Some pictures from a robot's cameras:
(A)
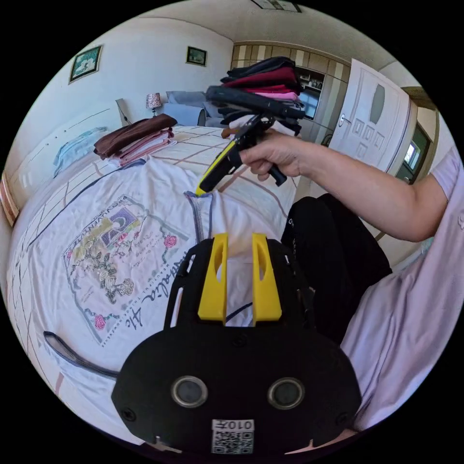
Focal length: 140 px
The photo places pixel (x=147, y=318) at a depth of 5 inches.
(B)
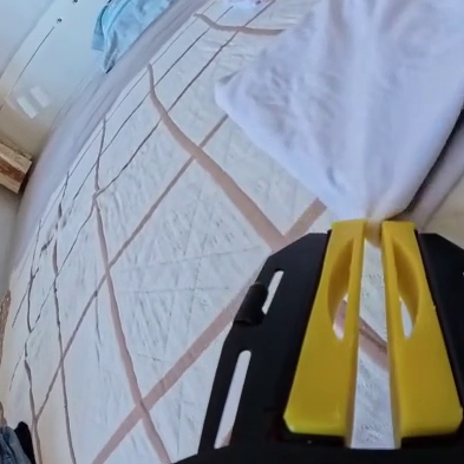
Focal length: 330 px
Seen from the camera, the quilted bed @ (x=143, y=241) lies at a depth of 14 inches.
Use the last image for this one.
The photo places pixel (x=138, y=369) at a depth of 11 inches.
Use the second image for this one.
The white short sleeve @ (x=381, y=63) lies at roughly 7 inches from the camera.
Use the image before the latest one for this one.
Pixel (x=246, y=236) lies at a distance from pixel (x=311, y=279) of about 6 inches.
